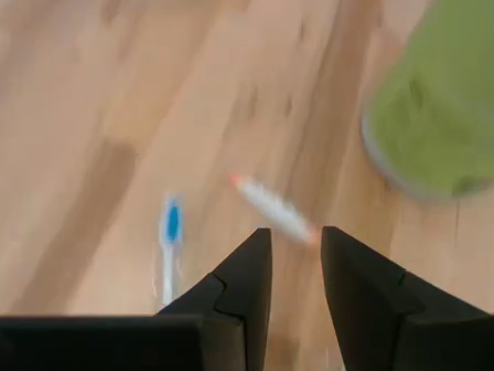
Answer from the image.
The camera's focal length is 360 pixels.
- Say whether the orange-tipped toothbrush is less than 8 cm from the pincer tips. Return a boolean.
= False
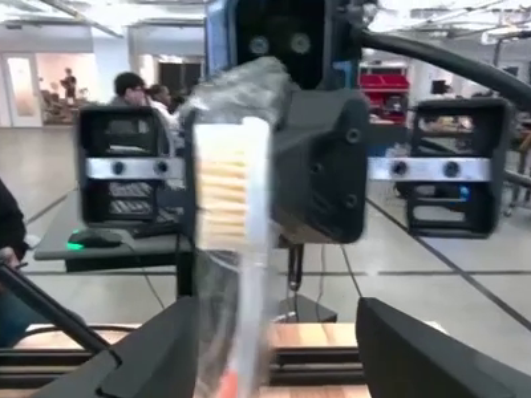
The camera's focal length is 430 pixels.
- Say whether the wrapped toothbrush at x=231, y=174 is less than 2 cm from the pincer tips. Return a boolean.
= False
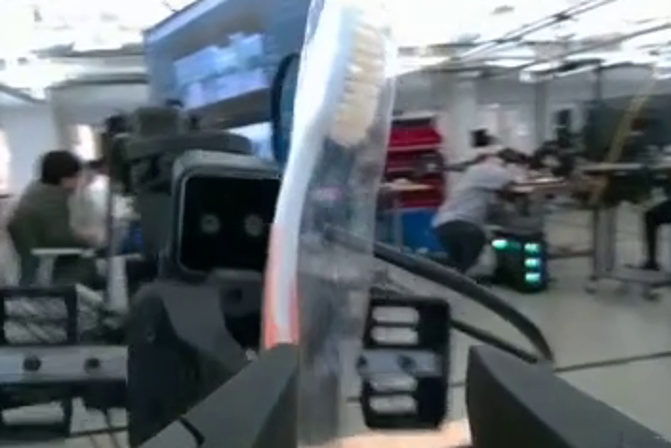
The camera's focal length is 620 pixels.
- Say whether the brush at x=294, y=182 is less than 8 cm from the pincer tips. Return a boolean.
= True
